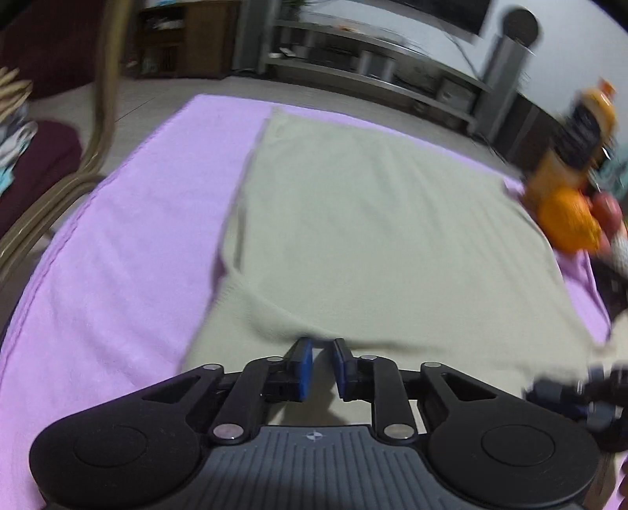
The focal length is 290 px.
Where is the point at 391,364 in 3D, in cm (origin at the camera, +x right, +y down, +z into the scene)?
(2.7, 3.1, 9.9)

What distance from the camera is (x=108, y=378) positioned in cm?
12.6

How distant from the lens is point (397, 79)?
1791mm

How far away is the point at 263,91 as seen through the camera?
1585mm

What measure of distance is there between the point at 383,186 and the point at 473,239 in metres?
0.113

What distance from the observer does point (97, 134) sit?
24.5 centimetres

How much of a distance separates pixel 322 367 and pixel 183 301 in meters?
0.095

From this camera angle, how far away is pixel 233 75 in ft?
5.784

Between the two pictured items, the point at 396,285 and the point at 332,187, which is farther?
the point at 332,187

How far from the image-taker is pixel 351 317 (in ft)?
0.609

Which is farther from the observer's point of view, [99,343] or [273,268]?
[273,268]

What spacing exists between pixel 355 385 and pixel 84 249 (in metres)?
0.215

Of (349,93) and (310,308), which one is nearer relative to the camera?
(310,308)

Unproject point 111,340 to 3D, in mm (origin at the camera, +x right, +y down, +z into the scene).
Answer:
(-122, 37, 140)

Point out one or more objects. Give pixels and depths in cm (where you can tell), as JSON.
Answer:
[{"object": "red fruit", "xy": [607, 208]}, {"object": "cream shirt", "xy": [373, 220], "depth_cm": 25.5}, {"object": "maroon seat", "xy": [35, 157]}, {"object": "orange juice bottle", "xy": [581, 137]}, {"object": "purple towel", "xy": [130, 243], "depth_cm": 18.6}]

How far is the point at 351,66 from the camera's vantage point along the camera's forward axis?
67.08 inches

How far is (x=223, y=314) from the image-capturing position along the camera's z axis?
15.4 centimetres

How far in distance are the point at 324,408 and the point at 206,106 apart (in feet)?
1.413
